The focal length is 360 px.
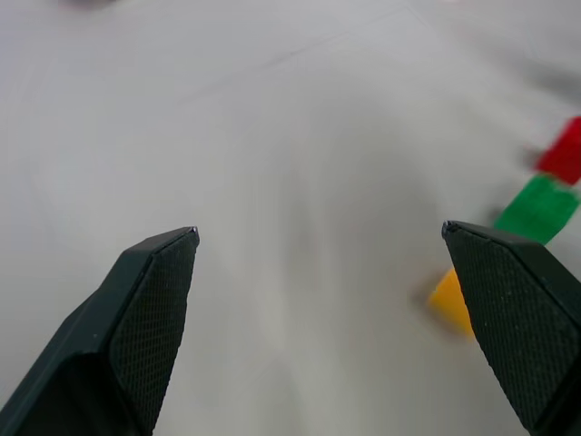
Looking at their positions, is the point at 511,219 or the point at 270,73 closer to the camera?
the point at 511,219

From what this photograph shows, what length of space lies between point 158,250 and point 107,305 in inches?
0.69

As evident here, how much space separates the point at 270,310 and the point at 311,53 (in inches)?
11.55

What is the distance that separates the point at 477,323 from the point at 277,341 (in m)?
0.126

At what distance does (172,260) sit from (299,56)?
349 millimetres

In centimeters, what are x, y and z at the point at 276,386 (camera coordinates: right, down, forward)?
(-0.7, 8.3, 17.5)

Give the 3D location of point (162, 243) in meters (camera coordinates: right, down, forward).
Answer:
(-0.029, 0.006, 0.080)

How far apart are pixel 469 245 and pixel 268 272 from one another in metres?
0.145

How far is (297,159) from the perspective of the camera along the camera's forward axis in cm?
28.0

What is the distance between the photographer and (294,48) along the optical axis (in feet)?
1.270

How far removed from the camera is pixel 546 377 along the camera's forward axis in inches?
2.44

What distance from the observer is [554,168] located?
0.265 m

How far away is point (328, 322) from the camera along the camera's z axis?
200 mm

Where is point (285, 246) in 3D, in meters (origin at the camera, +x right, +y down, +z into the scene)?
(-0.004, 0.018, 0.230)

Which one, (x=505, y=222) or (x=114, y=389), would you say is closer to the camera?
(x=114, y=389)

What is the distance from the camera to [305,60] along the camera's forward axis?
0.372 meters

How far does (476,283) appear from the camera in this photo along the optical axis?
0.084m

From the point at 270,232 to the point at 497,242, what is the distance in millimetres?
170

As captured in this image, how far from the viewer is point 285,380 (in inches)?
7.00

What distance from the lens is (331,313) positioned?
0.203 m

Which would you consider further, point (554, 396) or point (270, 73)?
point (270, 73)

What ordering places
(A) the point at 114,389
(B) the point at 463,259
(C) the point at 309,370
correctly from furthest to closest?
(C) the point at 309,370, (B) the point at 463,259, (A) the point at 114,389

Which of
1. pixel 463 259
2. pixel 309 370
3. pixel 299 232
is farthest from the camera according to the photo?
pixel 299 232
